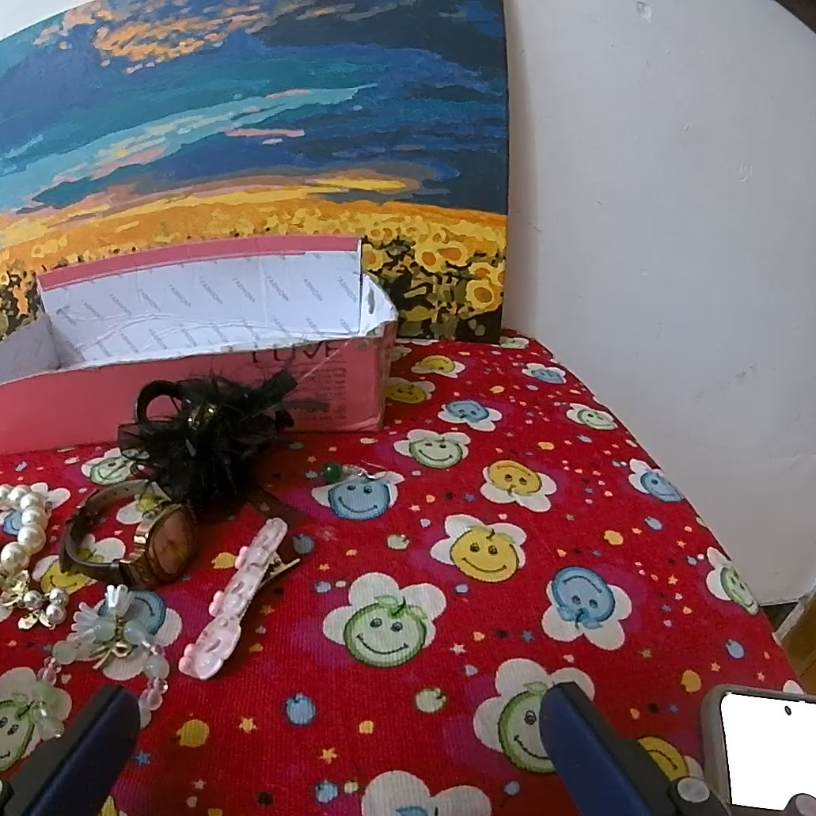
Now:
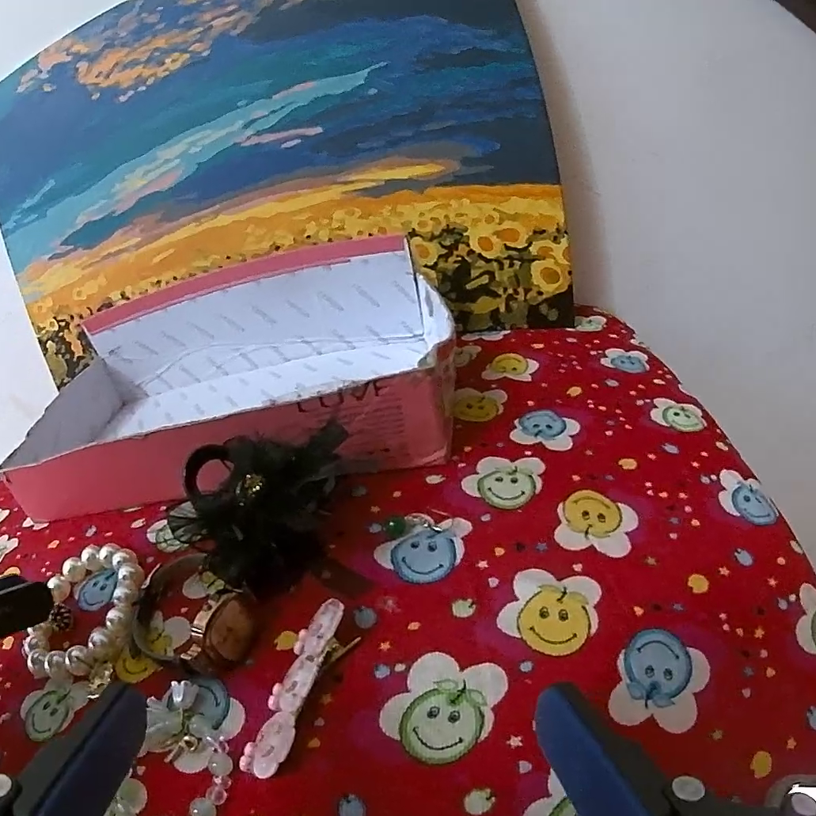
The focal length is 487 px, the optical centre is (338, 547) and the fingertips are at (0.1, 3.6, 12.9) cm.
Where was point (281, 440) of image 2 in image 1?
[235, 380]
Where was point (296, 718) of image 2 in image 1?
[241, 620]
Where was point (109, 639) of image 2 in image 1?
[23, 551]
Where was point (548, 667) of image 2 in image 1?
[483, 590]
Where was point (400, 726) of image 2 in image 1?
[344, 633]
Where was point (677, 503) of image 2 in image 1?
[591, 478]
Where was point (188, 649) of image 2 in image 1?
[129, 554]
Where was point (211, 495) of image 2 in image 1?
[161, 423]
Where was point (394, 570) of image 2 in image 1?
[331, 507]
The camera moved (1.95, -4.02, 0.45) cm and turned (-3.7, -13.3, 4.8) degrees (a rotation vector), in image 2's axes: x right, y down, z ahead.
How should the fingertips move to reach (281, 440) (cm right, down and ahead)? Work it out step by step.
Same point in image 1: (235, 380)
Lens distortion: too large to triangulate
Estimated depth: about 22.3 cm
Right of the camera = (x - centre x) * depth / focal length = (281 - 338) * 22.3 / 487 = -2.6 cm
Down from the camera = (y - centre y) * depth / focal length = (440 - 547) * 22.3 / 487 = -4.9 cm
From the fingertips = (right, down, depth) - fingertips = (-2.6, -4.9, 22.3) - (0.1, 3.6, 12.9) = (-2.7, -8.5, 9.4) cm
Is that point where the fingertips would close? no
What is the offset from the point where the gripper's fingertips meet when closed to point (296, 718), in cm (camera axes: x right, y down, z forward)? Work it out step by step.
Same point in image 1: (241, 620)
Lens distortion: small
Without the rotation = (241, 620) rotated by (3.7, 13.3, -4.8) degrees = (360, 590)
Parallax in y = 590 - 718 = -128 px
Pixels from centre = 590 - 547 = 43 px
Depth = (focal length * move down - pixels from centre * move ahead) / parallax = (487 * (-4.02) - 43 * 0.45) / (-128) = (-1957.74 - 19.35) / (-128) = -1977.09 / (-128) = 15.4 cm
Right of the camera: about -1.4 cm
Down from the camera: about 5.7 cm
From the fingertips = (right, down, depth) - fingertips = (-1.4, 5.7, 15.4) - (0.1, 3.6, 12.9) = (-1.5, 2.1, 2.5) cm
Is that point where the fingertips would close? no
